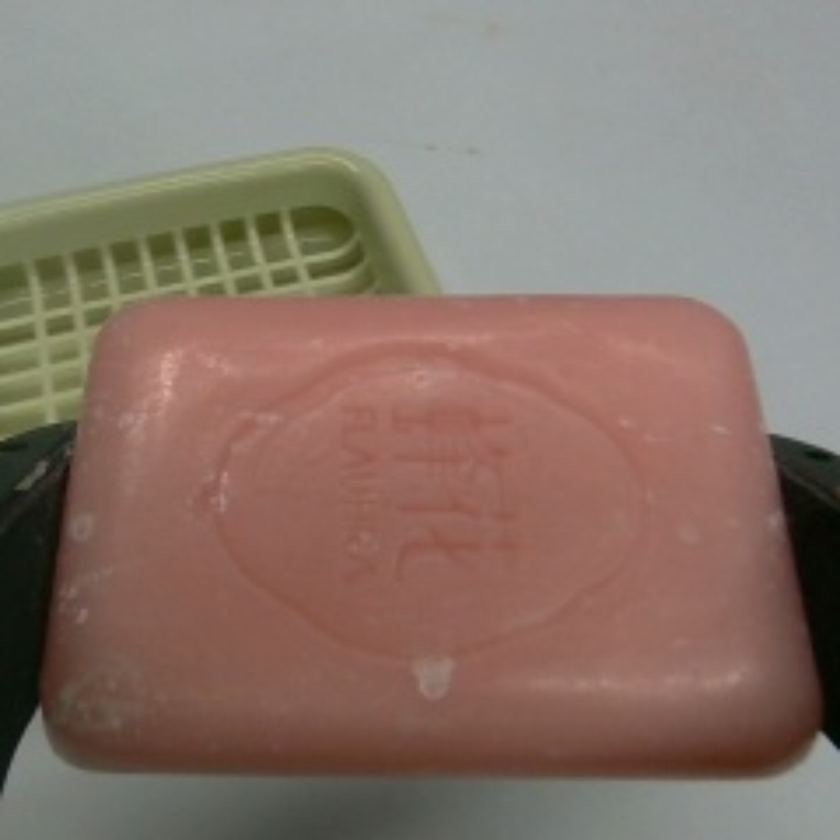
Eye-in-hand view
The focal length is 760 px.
Of the pale yellow soap dish @ (281, 222) and the pink soap @ (425, 554), the lower depth value goes to the pink soap.
To grasp the pink soap @ (425, 554), the gripper must open about 4.9 cm.
End to end, the pink soap @ (425, 554) spans about 7.3 cm.
